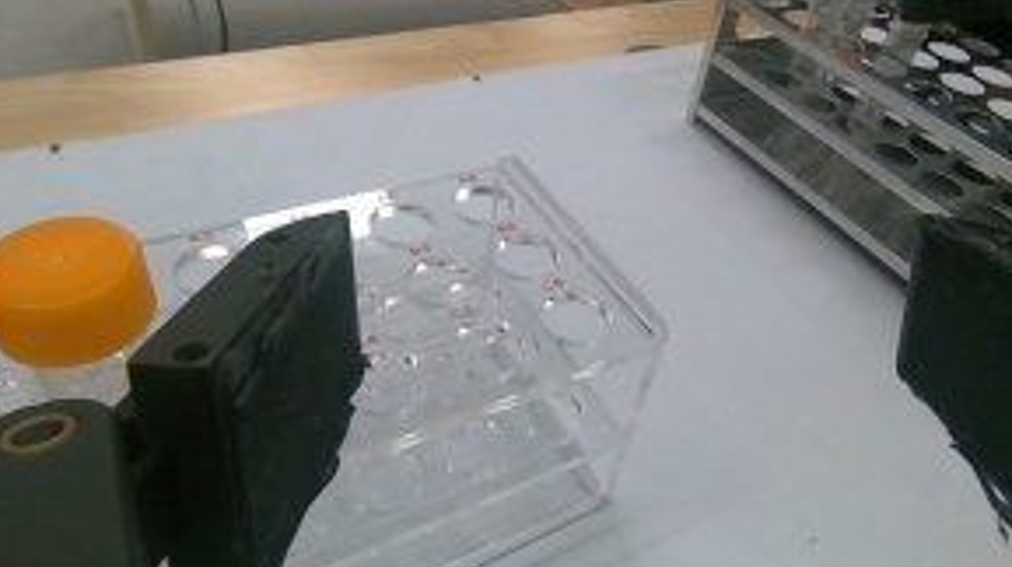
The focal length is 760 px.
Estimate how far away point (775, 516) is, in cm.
23.0
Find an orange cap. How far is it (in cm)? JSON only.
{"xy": [64, 292], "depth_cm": 10.2}
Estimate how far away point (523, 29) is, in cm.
51.6
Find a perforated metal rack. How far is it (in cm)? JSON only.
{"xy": [954, 134], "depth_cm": 28.2}
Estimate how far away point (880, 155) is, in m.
0.316
